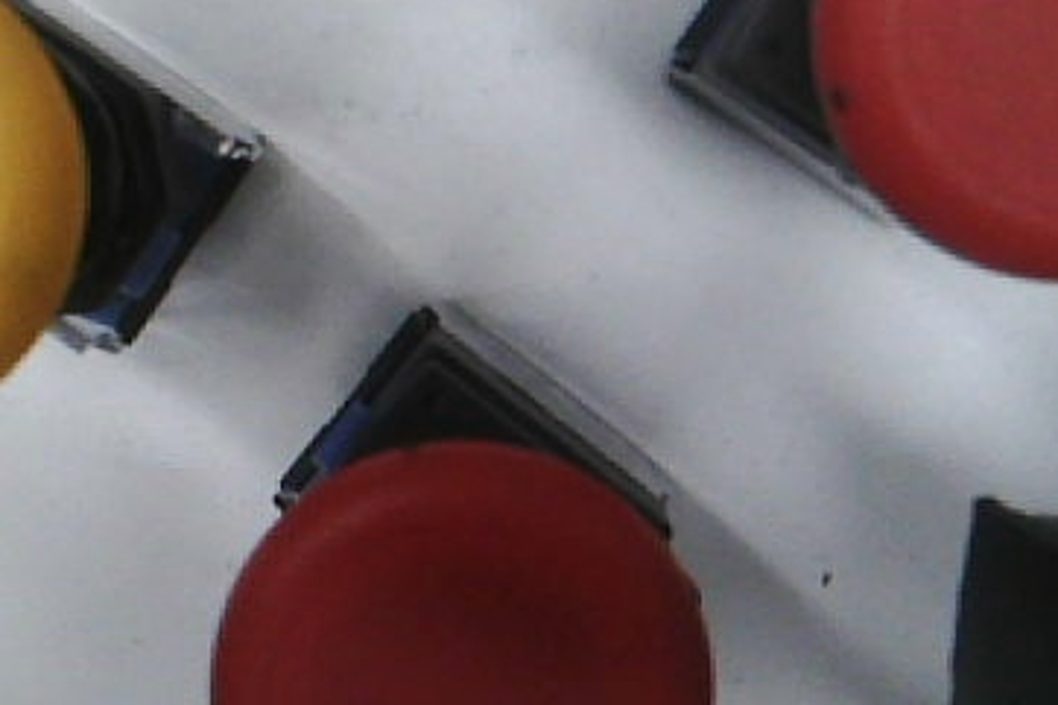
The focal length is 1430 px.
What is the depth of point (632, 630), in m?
0.106
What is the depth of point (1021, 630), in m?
0.098
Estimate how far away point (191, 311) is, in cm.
17.9
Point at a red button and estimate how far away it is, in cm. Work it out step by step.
Pixel: (460, 677)
Edge pixels: (214, 688), (711, 688)
Span in pixels = 711 − 214 = 497 px
Real span ≈ 3.8 cm
Depth = focal length × real span ÷ span in pixels = 1430 × 3.8 ÷ 497 = 10.9 cm
